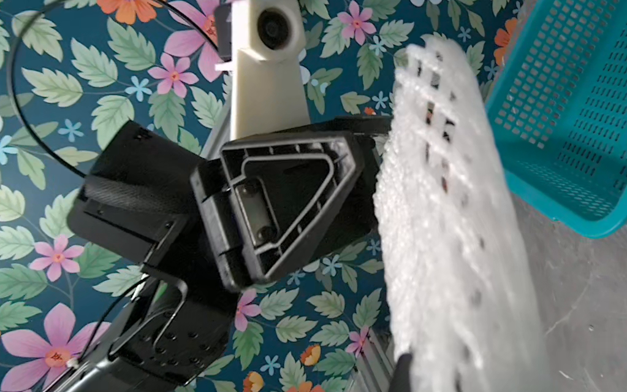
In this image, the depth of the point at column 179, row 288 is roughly 29.9 cm.
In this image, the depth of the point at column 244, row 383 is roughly 81.2 cm.
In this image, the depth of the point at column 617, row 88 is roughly 41.8 cm.
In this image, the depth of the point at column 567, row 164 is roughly 46.3 cm.
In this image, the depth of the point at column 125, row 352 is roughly 32.4 cm.
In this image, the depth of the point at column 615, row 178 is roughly 39.0 cm.
